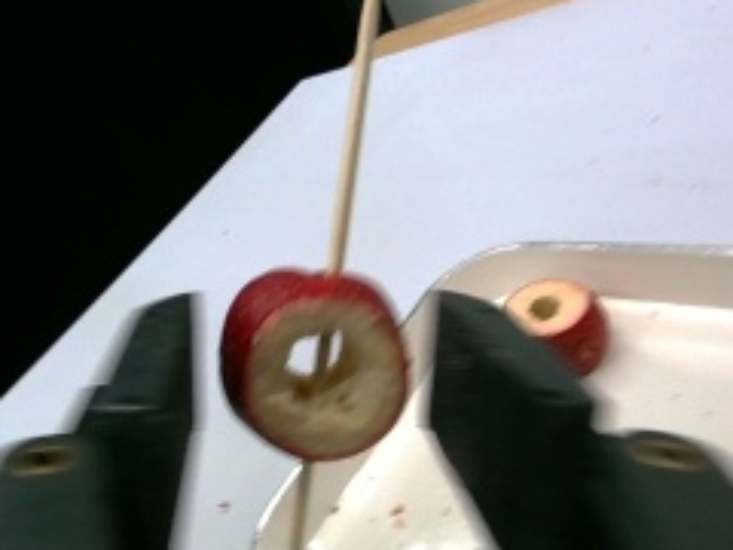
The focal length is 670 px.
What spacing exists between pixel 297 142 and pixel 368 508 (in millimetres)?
351

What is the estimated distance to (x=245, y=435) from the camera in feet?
0.909

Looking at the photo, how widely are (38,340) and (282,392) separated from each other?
122.1 cm

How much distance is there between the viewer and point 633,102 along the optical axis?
0.311 m

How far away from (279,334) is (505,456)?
29mm

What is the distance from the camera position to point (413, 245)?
31.8 centimetres

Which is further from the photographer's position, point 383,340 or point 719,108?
point 719,108

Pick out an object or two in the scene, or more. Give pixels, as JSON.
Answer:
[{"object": "red cored fruit slice", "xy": [316, 362]}]

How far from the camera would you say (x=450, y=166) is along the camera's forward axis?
1.168ft

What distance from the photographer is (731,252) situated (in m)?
0.196

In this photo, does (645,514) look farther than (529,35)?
No

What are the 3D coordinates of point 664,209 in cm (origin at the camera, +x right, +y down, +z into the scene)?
(10.2, -2.3, 25.2)

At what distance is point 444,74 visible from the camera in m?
0.446

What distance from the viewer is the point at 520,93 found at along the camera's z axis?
1.224 feet

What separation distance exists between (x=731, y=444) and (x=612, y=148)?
15.2cm

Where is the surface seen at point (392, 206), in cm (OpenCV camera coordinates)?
(1.2, -3.6, 35.8)

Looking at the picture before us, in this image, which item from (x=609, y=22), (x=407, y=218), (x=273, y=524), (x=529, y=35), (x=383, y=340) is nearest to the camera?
(x=383, y=340)

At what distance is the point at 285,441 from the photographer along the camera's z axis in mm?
81
